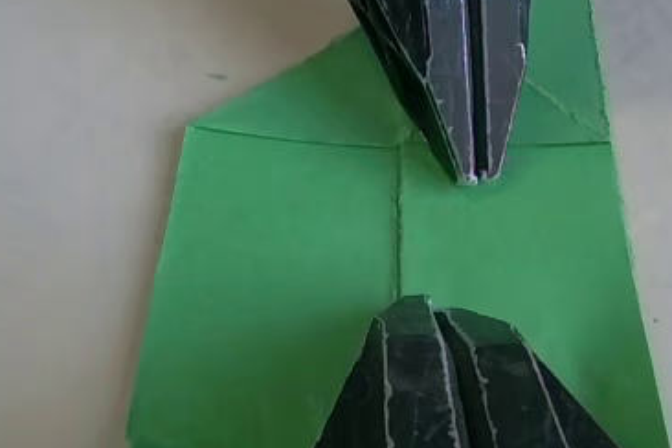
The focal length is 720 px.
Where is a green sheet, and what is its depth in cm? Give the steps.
Location: (313, 215)
Endpoints: (147, 325), (624, 239)
Size in the image = √((624 - 147)² + (325 - 239)²) = 485 px
Physical size ≈ 7.3 cm
Depth = focal length × physical size / size in the image = 720 × 7.3 / 485 = 10.8 cm
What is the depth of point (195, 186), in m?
0.12
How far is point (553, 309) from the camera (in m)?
0.11
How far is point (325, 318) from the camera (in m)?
0.10
